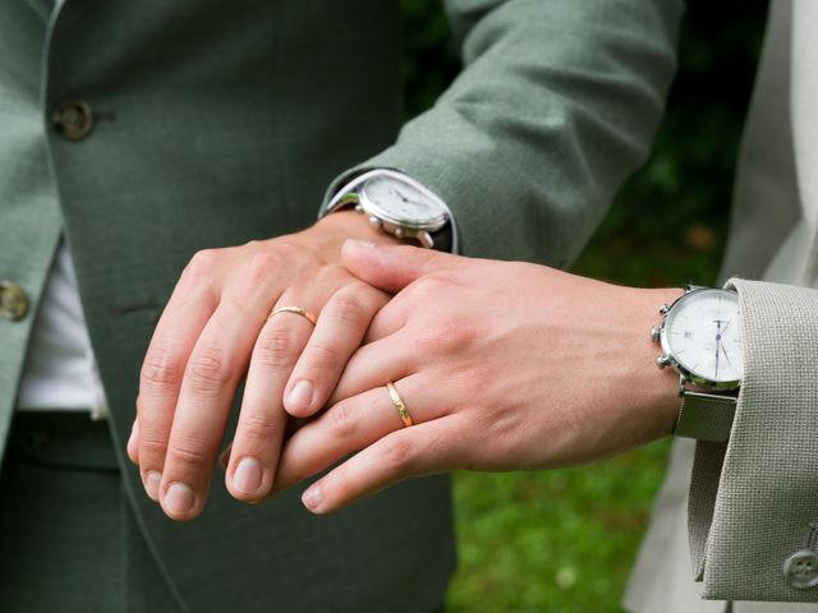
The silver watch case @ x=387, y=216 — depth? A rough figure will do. about 27 inches
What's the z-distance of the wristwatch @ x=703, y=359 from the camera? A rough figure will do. about 24 inches
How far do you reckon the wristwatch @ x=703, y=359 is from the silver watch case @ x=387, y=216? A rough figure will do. about 6 inches
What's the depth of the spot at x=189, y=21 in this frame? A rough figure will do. about 30 inches
